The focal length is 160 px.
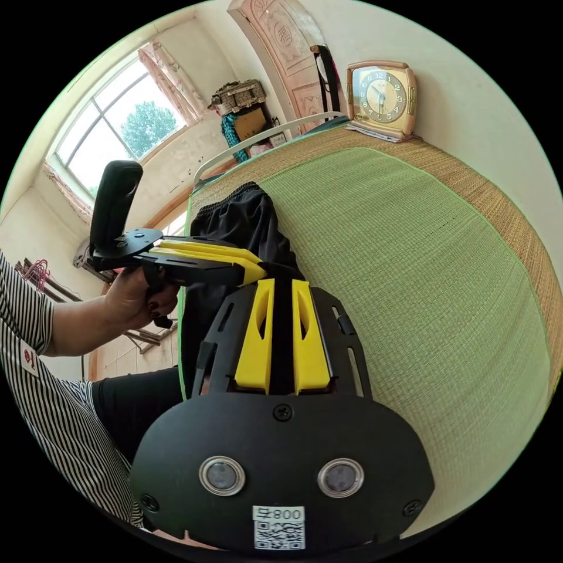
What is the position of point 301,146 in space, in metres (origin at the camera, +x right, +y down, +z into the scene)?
(0.064, -0.492, 0.452)

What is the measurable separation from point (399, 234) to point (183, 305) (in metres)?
0.362

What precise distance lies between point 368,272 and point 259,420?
0.202 metres

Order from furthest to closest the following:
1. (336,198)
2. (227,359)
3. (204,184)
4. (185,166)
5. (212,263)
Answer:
(185,166) → (204,184) → (336,198) → (212,263) → (227,359)

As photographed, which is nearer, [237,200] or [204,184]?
[237,200]

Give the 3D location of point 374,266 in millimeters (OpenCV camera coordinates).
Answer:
(120, -26, 195)

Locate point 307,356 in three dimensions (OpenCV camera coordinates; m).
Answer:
(0.011, 0.031, 0.069)

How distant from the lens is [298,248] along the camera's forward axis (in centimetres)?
24.7

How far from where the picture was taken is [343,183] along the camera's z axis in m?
0.290

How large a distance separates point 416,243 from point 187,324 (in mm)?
354

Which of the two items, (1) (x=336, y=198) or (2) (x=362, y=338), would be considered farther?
(1) (x=336, y=198)

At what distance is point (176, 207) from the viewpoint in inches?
77.31

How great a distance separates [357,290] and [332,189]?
226 mm

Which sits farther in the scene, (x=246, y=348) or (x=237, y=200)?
(x=237, y=200)

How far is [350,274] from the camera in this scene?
0.661 feet

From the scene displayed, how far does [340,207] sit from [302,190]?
0.346ft

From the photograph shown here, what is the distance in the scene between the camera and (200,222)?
0.310 m

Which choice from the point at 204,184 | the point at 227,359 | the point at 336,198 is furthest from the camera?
the point at 204,184

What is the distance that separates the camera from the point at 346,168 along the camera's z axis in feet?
1.024

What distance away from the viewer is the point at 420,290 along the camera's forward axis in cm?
16.0

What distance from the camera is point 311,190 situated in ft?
1.011

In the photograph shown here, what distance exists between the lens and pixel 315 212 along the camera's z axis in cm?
27.4

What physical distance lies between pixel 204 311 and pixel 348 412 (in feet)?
0.745
